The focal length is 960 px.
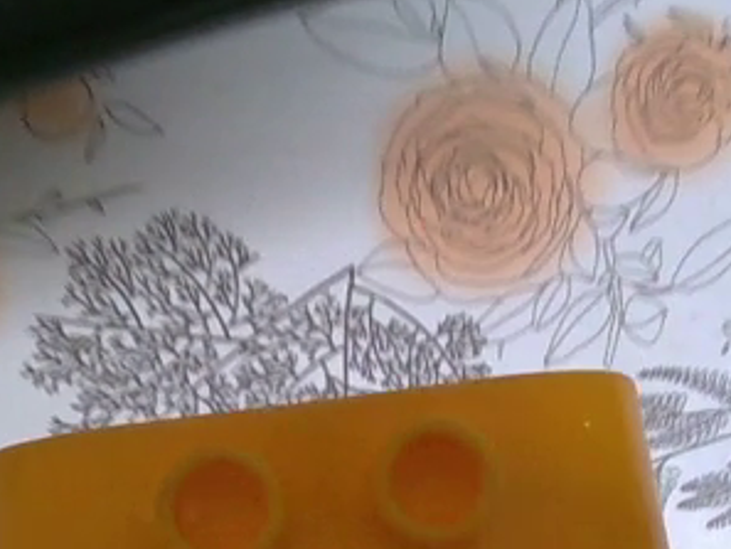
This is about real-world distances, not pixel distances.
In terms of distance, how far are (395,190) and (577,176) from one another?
0.04 meters

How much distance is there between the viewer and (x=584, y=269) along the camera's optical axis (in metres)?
0.19

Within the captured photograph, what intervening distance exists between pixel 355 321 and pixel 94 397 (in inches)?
1.96

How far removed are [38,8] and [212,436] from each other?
79mm

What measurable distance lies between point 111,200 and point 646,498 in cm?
11.5

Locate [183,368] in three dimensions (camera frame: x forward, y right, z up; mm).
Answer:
(174, -33, -17)

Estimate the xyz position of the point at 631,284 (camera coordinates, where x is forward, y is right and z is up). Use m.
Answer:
(0.189, 0.051, -0.002)

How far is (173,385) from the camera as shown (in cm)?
17.3

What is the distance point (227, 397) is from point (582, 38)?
0.09 m

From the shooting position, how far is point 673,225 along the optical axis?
191mm

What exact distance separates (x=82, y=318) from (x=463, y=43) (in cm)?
8.6

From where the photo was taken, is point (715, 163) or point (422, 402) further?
point (715, 163)

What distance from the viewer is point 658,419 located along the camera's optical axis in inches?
7.56

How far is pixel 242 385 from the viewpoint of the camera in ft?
0.58

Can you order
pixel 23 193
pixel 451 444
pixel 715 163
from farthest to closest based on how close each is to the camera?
pixel 715 163
pixel 23 193
pixel 451 444

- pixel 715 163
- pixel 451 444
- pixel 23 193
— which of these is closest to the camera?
pixel 451 444

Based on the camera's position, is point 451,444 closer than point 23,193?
Yes

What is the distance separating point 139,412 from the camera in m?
0.17

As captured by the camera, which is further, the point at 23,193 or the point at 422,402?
the point at 23,193

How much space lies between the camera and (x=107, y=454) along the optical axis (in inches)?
3.01

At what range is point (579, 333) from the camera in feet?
0.62

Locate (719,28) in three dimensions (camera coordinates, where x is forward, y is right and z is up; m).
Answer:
(0.191, 0.067, 0.047)

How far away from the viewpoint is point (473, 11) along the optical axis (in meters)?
0.18
